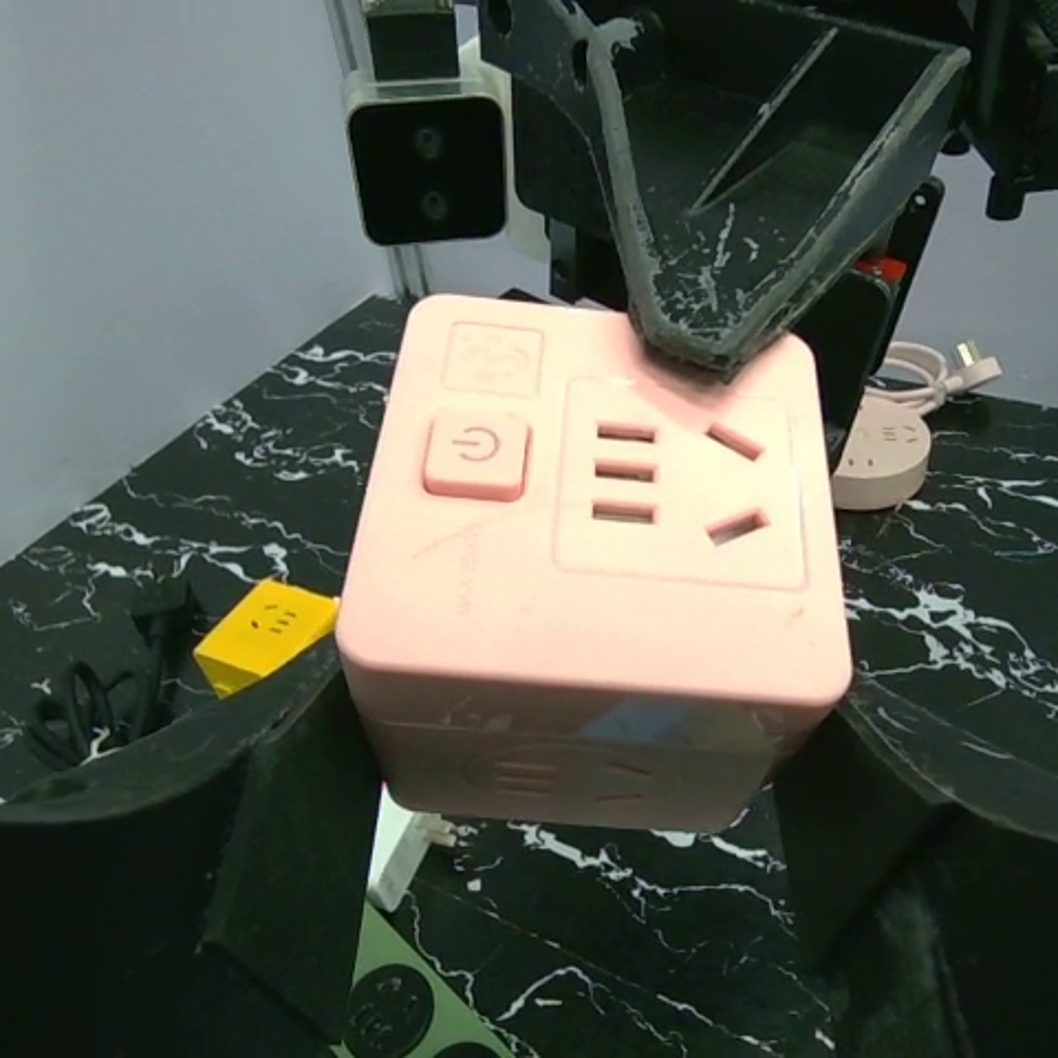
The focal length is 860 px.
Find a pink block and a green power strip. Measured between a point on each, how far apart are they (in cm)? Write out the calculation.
Pink block: at (591, 633), depth: about 9.8 cm
Green power strip: at (402, 1012), depth: about 33.5 cm
Offset in the image plane: about 19.2 cm
Depth offset = 33.5 - 9.8 = 23.7 cm
Total distance = sqrt(offset in the image plane^2 + depth offset^2) = sqrt(19.2^2 + 23.7^2) = 30.5 cm
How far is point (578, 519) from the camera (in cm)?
10.5
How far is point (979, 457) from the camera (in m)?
0.616
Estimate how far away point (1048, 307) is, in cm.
66.0
